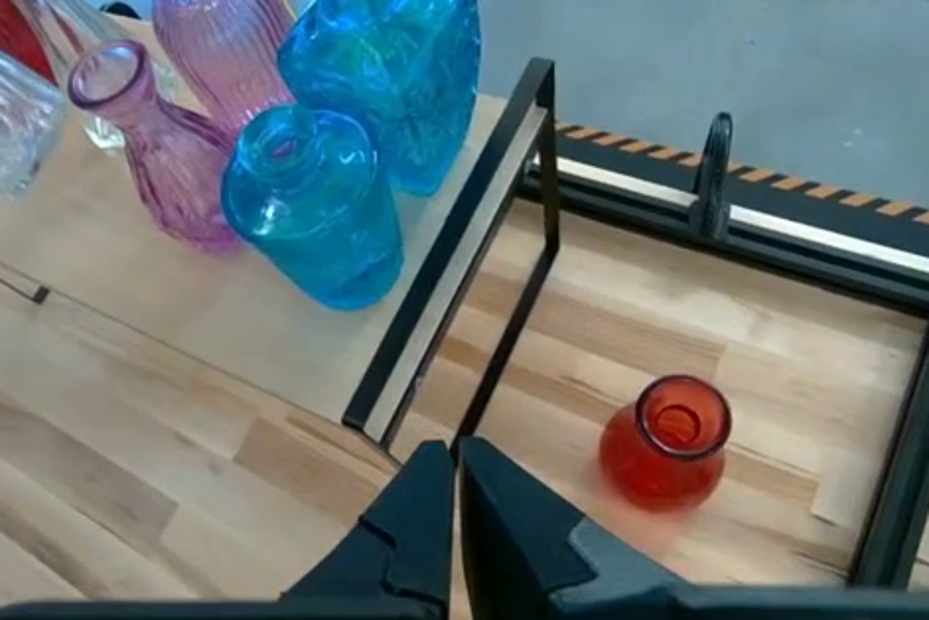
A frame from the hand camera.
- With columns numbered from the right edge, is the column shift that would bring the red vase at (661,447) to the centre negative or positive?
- positive
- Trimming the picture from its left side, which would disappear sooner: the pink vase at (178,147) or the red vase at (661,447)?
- the pink vase
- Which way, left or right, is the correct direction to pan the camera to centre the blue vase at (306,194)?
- left
